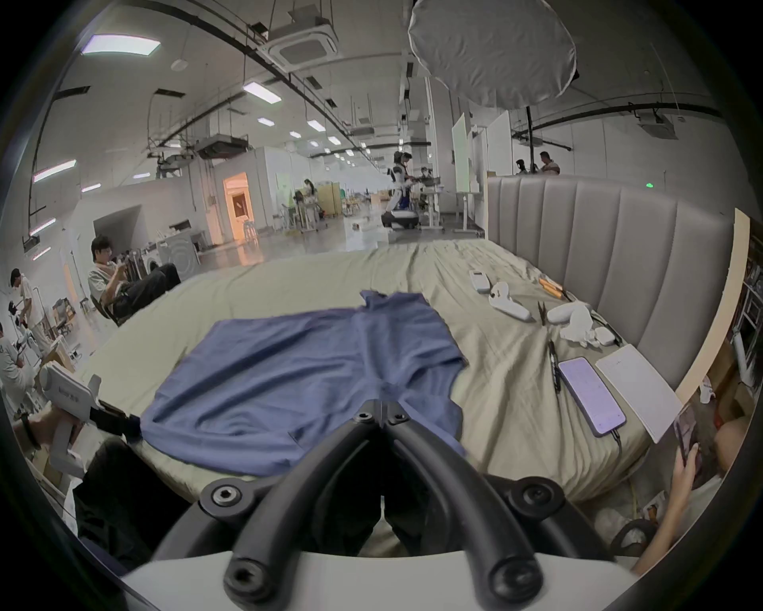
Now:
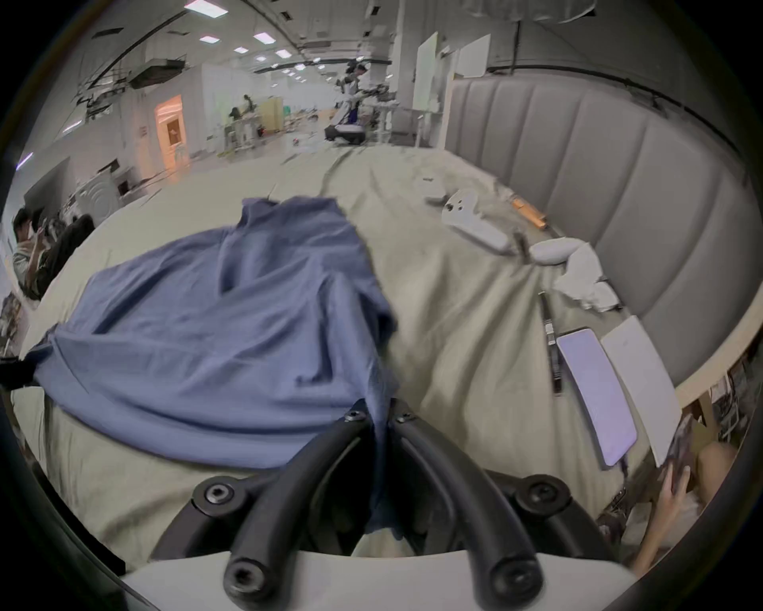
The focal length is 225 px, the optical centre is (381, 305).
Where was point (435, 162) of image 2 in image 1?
[482, 254]
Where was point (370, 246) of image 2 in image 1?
[447, 323]
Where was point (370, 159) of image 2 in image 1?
[434, 256]
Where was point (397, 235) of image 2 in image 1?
[462, 316]
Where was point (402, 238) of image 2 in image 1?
[465, 317]
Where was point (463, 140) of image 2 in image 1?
[501, 230]
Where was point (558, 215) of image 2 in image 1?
[570, 285]
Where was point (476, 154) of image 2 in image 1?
[512, 240]
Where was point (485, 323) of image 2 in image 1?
[513, 359]
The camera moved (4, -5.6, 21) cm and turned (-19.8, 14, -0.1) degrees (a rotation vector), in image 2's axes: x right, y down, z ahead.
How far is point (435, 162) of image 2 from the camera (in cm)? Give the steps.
Same point in image 1: (482, 254)
Lens distortion: too large to triangulate
Depth by eye ≈ 66.2 cm
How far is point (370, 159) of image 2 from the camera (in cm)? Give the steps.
Same point in image 1: (434, 256)
Lens distortion: too large to triangulate
Depth by eye ≈ 62.8 cm
